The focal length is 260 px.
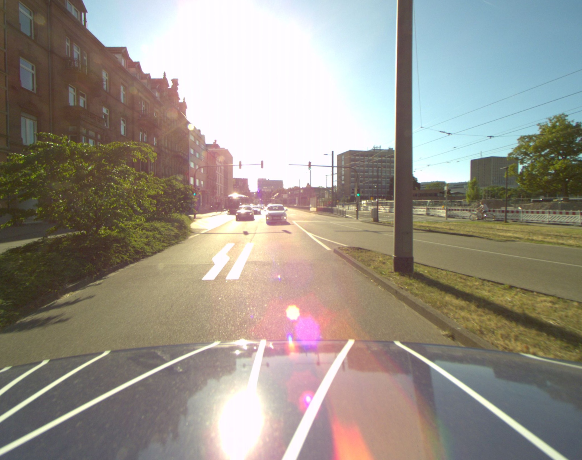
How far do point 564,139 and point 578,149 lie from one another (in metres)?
3.07

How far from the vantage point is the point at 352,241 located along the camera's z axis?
10701 millimetres

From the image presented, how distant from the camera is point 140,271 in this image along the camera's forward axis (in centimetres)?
644

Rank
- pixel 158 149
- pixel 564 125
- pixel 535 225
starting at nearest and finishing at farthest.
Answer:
pixel 535 225 → pixel 158 149 → pixel 564 125

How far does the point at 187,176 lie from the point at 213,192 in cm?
1889

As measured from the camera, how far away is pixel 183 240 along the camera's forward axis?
37.1ft

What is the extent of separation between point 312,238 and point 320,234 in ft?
5.39

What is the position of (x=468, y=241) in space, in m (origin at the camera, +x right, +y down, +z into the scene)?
(7.29, 0.41, 11.86)

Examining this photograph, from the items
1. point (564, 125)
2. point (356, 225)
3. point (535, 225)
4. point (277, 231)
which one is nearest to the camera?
point (277, 231)

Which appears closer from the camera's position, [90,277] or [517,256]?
[90,277]

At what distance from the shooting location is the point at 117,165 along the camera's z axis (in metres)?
7.23

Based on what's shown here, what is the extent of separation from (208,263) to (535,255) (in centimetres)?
990

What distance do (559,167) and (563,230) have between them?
188ft

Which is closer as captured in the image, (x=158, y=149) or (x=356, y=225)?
(x=356, y=225)

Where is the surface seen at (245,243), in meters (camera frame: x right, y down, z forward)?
(-2.02, 0.57, 10.97)

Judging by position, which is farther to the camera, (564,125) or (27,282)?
(564,125)

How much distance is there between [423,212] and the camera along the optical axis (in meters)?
37.7

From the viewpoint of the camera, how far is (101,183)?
609 cm

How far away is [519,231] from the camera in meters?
16.1

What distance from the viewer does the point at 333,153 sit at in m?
36.2

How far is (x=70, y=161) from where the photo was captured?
5.96m

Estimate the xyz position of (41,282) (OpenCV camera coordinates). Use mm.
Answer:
(-4444, 939, 4233)

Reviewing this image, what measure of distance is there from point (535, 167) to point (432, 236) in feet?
224
